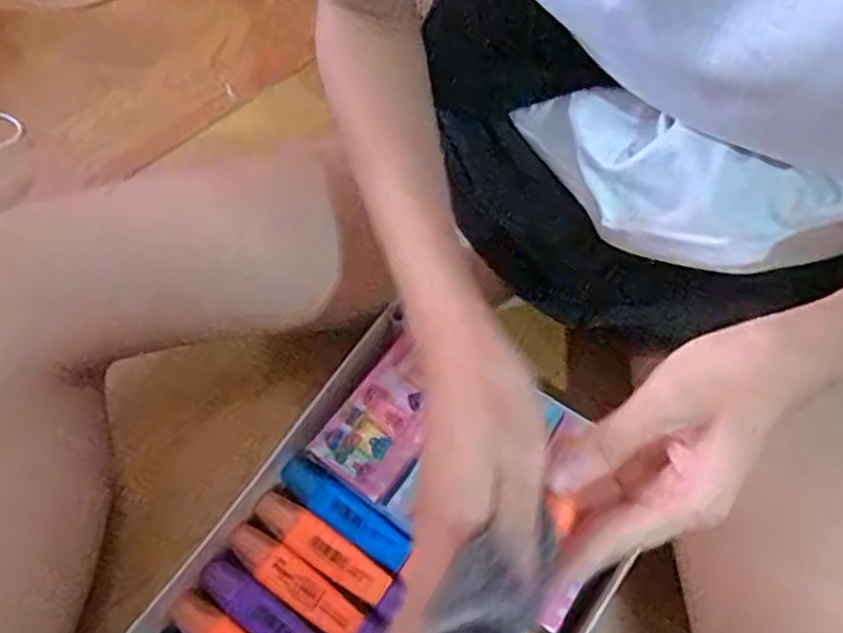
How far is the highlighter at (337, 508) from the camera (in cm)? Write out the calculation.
Endpoints: (285, 465), (407, 559)
True size ~ 10.3 cm
Apparent size = sqrt((407 - 285)**2 + (559 - 465)**2) = 154 px
Focal length ~ 670 px
Distance = focal length * true size / apparent size = 670 * 10.3 / 154 = 44.8 cm
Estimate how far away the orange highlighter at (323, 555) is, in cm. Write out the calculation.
Endpoints: (259, 499), (384, 596)
True size ~ 10.6 cm
Apparent size = sqrt((384 - 259)**2 + (596 - 499)**2) = 158 px
Distance = focal length * true size / apparent size = 670 * 10.6 / 158 = 44.9 cm
